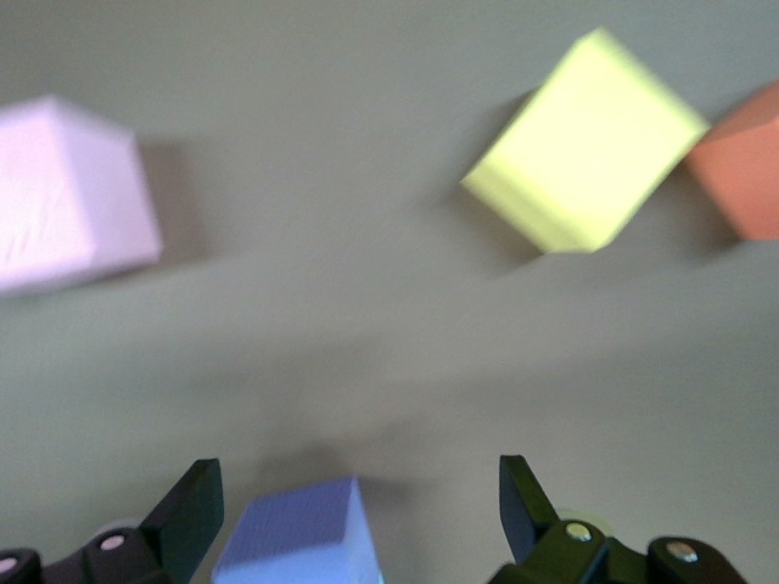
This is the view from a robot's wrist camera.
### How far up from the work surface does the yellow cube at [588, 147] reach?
Its top is 60 millimetres up.

